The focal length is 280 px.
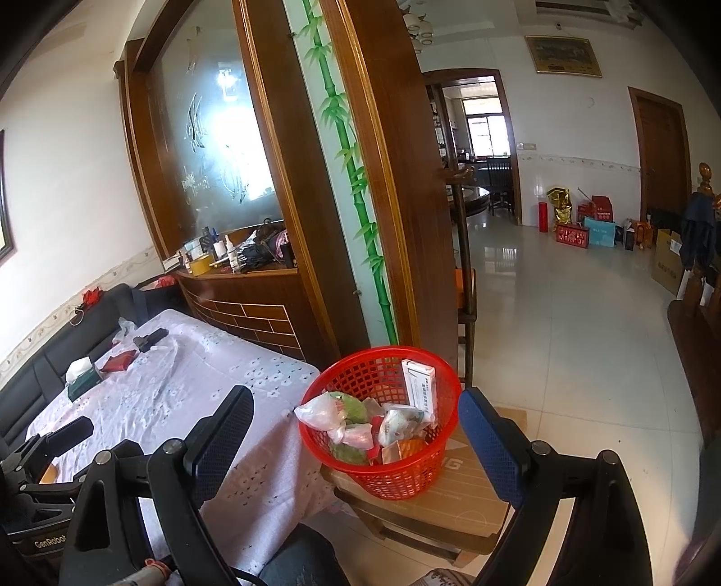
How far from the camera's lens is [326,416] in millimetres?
323

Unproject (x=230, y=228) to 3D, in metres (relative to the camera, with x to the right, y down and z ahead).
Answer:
(-0.514, -0.346, 1.029)

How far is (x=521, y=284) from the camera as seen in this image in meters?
2.040

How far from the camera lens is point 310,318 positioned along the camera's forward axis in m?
0.761

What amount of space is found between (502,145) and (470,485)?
464.6 cm

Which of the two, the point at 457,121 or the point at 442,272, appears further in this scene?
the point at 457,121

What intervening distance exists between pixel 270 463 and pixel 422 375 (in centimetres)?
26.7

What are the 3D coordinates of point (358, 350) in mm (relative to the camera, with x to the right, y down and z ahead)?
(10, 117, 862)

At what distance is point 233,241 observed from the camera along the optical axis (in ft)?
3.372

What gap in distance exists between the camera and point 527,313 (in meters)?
1.703

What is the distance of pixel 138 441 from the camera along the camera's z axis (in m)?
0.364

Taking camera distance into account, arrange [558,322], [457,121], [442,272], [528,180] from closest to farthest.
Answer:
[442,272], [558,322], [528,180], [457,121]

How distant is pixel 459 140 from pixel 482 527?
4.903 metres

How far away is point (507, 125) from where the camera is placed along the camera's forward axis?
2.648m

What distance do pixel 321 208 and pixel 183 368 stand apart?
51.4 cm

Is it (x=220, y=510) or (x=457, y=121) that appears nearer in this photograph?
(x=220, y=510)

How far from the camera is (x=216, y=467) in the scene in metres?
0.077
